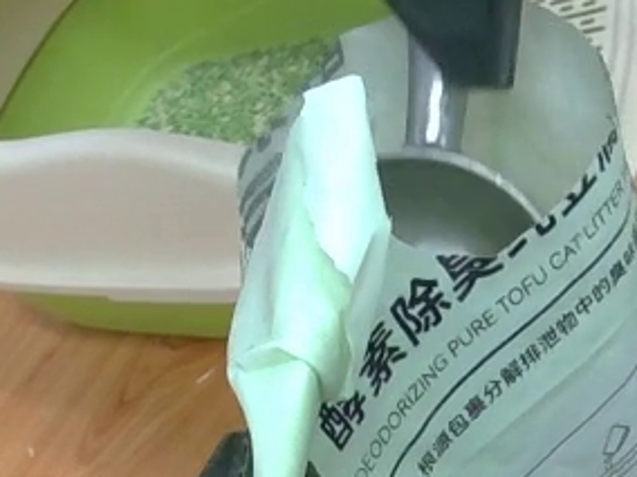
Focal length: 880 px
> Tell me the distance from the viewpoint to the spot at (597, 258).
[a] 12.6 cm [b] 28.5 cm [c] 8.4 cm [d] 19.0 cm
[d] 19.0 cm
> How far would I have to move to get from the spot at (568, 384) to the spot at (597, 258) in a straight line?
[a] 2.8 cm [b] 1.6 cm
[a] 2.8 cm
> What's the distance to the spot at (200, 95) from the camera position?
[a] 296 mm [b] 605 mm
[b] 605 mm
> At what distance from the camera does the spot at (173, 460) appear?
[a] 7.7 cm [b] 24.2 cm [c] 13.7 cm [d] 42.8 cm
[d] 42.8 cm
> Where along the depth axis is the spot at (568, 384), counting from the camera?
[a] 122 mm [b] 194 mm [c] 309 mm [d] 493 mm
[b] 194 mm
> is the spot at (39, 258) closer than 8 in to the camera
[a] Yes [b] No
[b] No
